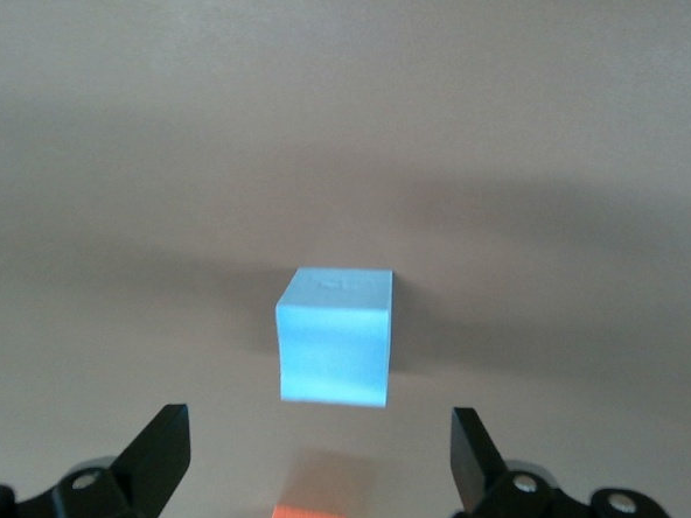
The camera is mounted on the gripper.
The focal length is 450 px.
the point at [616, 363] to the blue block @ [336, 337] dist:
8 in.
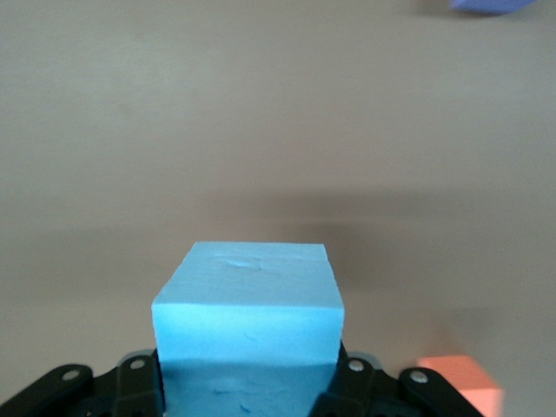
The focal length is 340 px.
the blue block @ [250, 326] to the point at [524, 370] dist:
19 in.
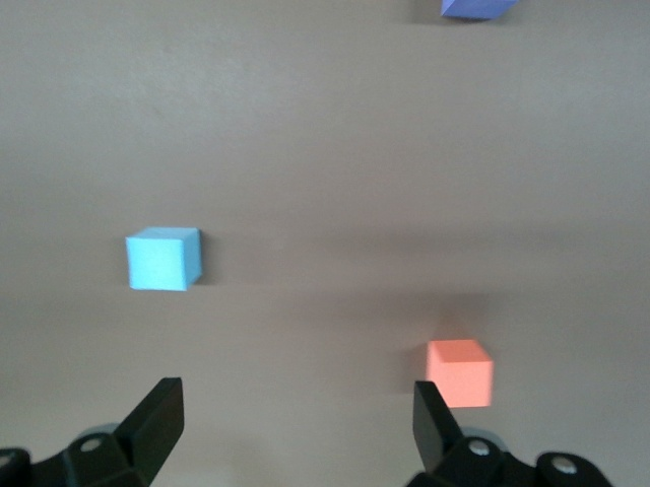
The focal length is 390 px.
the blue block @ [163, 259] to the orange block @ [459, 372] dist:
15 in.
